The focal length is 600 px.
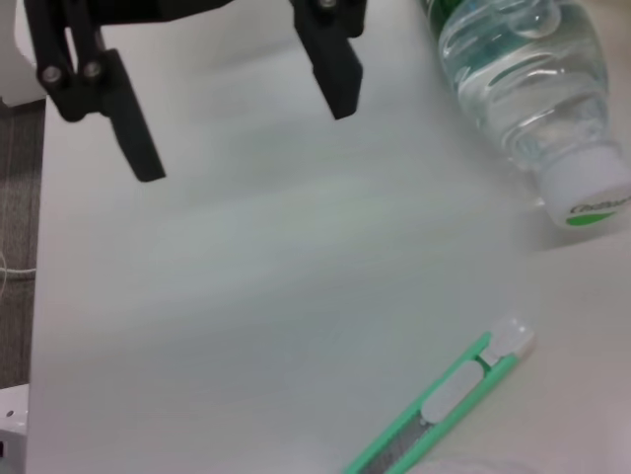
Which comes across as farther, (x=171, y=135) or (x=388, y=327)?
(x=171, y=135)

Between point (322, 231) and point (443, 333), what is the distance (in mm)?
70

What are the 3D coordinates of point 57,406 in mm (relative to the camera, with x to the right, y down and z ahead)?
(-112, 71, 256)

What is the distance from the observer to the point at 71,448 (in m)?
0.247

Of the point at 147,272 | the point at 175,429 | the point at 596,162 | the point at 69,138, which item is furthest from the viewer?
the point at 69,138

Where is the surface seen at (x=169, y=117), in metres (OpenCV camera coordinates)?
(-0.081, -0.064, 0.317)

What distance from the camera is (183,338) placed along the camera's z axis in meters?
0.260

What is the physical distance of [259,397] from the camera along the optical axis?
24.3cm

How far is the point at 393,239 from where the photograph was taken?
26.4 cm

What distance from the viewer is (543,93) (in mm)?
228

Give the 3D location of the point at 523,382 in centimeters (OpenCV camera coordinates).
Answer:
(7.6, 5.5, 22.9)

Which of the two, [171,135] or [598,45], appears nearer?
[598,45]

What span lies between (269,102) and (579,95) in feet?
0.493

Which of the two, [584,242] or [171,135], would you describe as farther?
[171,135]

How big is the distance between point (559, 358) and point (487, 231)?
60 mm

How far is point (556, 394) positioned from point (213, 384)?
0.442 feet

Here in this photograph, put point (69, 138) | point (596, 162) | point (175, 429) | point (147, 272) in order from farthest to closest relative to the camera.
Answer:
1. point (69, 138)
2. point (147, 272)
3. point (175, 429)
4. point (596, 162)

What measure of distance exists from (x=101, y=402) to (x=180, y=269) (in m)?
0.065

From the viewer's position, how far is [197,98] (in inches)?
12.56

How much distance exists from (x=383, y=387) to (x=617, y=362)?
0.088 m

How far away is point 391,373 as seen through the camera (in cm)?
23.8

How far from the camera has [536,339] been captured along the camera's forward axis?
0.772 feet

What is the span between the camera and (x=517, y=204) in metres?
0.261
